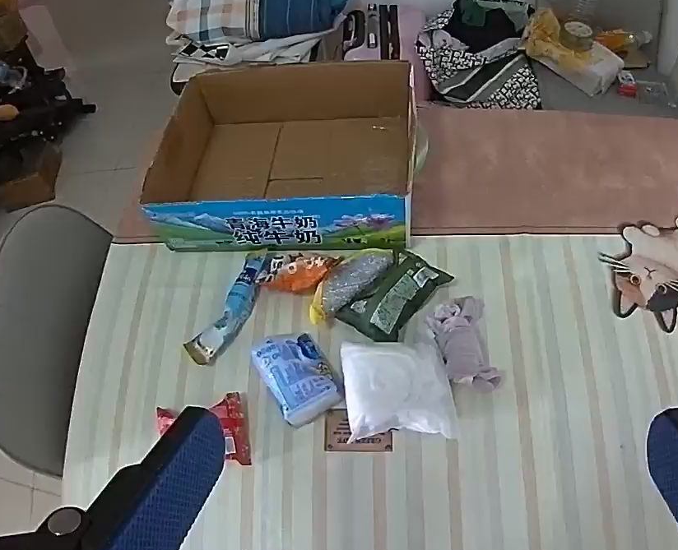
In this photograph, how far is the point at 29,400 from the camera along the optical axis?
54.6 centimetres

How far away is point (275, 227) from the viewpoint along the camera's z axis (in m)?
0.597

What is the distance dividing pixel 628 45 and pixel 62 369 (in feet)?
4.892

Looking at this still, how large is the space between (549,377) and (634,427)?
116mm

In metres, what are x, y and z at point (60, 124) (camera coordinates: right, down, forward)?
(-1.218, -0.613, 1.872)

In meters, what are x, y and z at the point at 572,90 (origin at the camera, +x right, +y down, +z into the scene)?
(0.581, -0.476, 1.139)

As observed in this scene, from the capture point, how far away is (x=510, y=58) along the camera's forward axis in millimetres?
1228

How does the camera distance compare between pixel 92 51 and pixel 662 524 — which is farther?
pixel 92 51

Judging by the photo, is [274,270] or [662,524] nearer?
[662,524]

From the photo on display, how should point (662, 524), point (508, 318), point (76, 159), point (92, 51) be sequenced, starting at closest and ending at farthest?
point (662, 524)
point (508, 318)
point (76, 159)
point (92, 51)

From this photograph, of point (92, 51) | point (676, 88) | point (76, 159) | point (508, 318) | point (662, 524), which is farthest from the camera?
point (92, 51)

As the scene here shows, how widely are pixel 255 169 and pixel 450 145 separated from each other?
286mm

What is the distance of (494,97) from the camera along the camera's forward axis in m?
1.207

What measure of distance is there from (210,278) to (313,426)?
237 mm

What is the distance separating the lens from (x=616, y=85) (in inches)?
43.77

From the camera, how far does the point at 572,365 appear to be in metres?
0.525

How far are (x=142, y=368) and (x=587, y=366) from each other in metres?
0.531

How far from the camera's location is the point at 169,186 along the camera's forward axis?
65.7cm

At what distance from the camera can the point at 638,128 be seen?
69.3cm

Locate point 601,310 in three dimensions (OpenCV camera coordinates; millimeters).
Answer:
(312, 45, 552)

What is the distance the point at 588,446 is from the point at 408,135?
0.465 m

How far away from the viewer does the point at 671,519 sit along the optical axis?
1.354ft

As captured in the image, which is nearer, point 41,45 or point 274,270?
point 274,270
